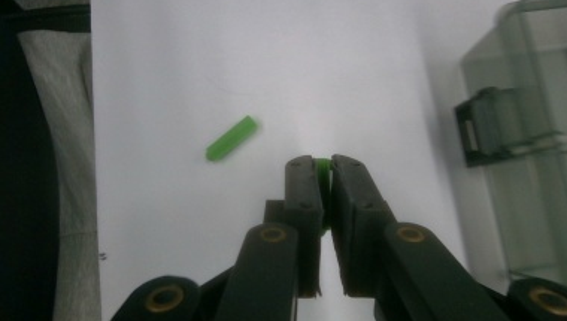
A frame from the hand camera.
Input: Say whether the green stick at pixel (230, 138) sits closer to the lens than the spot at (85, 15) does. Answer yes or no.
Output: yes
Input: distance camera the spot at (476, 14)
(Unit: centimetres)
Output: 14.8 centimetres
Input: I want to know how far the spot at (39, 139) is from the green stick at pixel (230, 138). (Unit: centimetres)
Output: 14.8 centimetres
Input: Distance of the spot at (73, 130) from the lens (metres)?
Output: 0.216 metres
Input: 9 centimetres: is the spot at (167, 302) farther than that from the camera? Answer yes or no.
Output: no
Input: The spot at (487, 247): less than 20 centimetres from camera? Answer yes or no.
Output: yes
